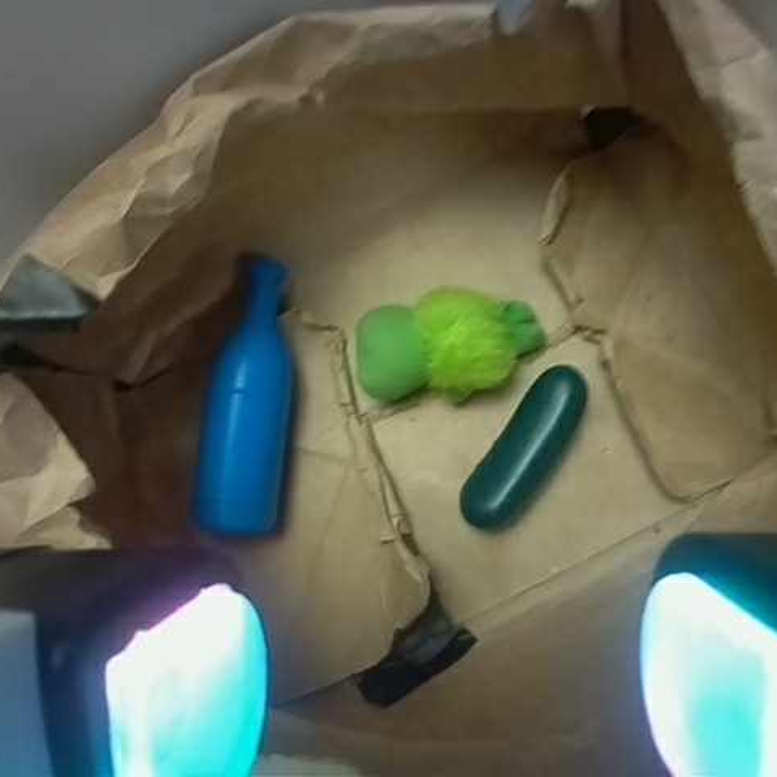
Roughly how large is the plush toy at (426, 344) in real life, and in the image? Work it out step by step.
Real size ≈ 7.5 cm
Edges: (356, 344), (543, 344)
Apparent size = 543 − 356 = 187 px
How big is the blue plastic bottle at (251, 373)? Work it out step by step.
Real size ≈ 11.0 cm
Edges: (231, 532), (267, 258)
Apparent size = √((267 − 231)² + (532 − 258)²) = 276 px
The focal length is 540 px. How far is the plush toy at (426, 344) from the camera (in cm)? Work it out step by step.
Depth = focal length × real size / apparent size = 540 × 7.5 / 187 = 21.7 cm
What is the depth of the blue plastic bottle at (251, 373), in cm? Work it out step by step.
Depth = focal length × real size / apparent size = 540 × 11.0 / 276 = 21.5 cm
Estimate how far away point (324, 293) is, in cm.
23.7
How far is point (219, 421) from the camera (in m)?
0.202
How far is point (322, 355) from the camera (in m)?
0.233
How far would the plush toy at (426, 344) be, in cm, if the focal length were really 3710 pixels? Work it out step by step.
Depth = focal length × real size / apparent size = 3710 × 7.5 / 187 = 148.8 cm
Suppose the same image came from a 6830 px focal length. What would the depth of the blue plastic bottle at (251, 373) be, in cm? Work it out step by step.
Depth = focal length × real size / apparent size = 6830 × 11.0 / 276 = 272.2 cm
